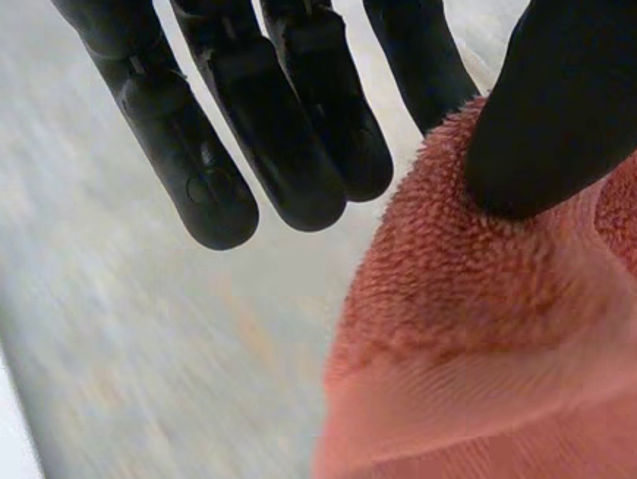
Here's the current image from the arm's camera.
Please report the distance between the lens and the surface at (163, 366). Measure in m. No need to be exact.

Looks like 0.56 m.

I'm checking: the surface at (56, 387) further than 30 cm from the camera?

Yes.

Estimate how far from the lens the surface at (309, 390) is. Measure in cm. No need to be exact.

It's 51 cm away.

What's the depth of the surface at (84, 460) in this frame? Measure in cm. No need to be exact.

It's 54 cm away.

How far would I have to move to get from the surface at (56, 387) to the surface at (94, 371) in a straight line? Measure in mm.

Estimated: 41 mm.

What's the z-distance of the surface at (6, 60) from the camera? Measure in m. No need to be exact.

About 0.80 m from the camera.

